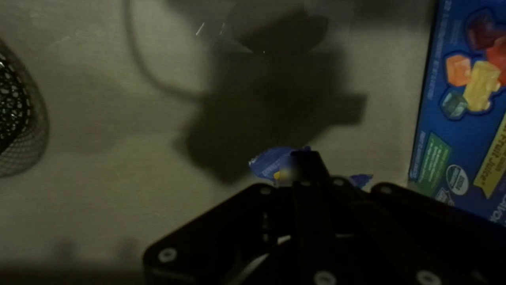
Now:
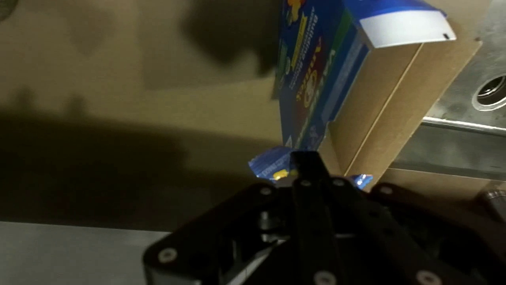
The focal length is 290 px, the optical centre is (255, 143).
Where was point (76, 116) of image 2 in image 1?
[129, 262]
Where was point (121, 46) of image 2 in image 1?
[182, 175]
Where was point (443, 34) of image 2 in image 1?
out of view
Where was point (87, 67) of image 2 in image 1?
[140, 206]
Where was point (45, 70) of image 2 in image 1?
[88, 215]
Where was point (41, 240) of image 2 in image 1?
out of view
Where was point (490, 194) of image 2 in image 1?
out of view
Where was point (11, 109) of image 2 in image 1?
[52, 262]
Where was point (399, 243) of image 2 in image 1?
on the gripper
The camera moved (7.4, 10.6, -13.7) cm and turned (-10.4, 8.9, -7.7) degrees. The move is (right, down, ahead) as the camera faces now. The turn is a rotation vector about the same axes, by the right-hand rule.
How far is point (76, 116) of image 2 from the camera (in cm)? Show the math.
In image 1: (129, 262)
Lens distortion: small
With the camera's turn undone = (129, 262) rotated by (10.4, -8.9, 7.7) degrees = (67, 191)
Shift in y = 191 - 116 = 75 px
Pixels from centre = 191 - 143 = 48 px
Depth = (focal length × move down - pixels from centre × move ahead) / shift = (290 × 10.6 - 48 × (-13.7)) / 75 = (3074 - (-657.6)) / 75 = 3731.6 / 75 = 49.8 cm
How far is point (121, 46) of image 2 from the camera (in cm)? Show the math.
In image 1: (182, 175)
Lens distortion: small
With the camera's turn undone = (182, 175) rotated by (10.4, -8.9, 7.7) degrees = (132, 109)
Shift in y = 109 - 46 = 63 px
Pixels from centre = 109 - 143 = -34 px
Depth = (focal length × move down - pixels from centre × move ahead) / shift = (290 × 10.6 - (-34) × (-13.7)) / 63 = (3074 - 465.8) / 63 = 2608.2 / 63 = 41.4 cm
